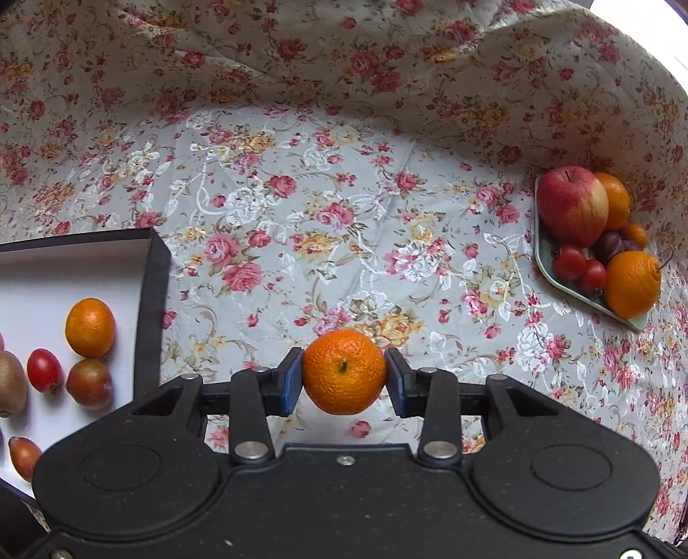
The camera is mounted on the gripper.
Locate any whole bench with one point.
I don't see the whole bench anywhere in the frame.
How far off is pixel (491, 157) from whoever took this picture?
approximately 30.8 cm
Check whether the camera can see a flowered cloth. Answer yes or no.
yes
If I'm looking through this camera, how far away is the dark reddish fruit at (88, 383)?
approximately 15.3 cm
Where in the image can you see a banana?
I can't see the banana here.
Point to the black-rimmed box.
(151, 302)
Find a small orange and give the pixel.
(344, 373)
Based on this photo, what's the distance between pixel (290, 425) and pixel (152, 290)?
approximately 12.7 cm
